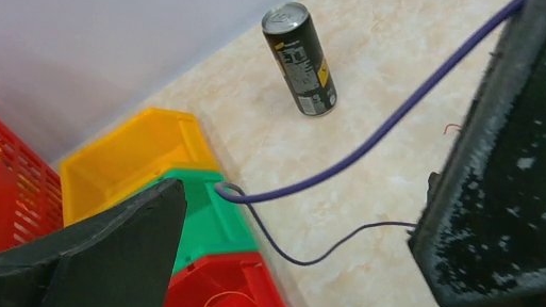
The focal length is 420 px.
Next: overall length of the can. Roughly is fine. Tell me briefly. Looks like 6 in.
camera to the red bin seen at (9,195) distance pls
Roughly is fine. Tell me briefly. Looks like 18 in.
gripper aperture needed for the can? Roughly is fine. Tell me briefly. roughly 2 in
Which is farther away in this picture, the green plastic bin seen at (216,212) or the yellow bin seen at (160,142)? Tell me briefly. The yellow bin, it's more distant.
